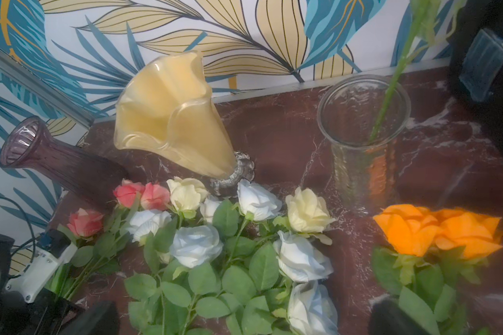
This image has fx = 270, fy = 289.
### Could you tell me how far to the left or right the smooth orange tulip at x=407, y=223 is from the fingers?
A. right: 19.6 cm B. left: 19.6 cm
A

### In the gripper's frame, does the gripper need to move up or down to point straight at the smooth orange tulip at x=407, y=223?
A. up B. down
B

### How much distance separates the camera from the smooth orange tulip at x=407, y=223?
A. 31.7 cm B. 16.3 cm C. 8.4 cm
A

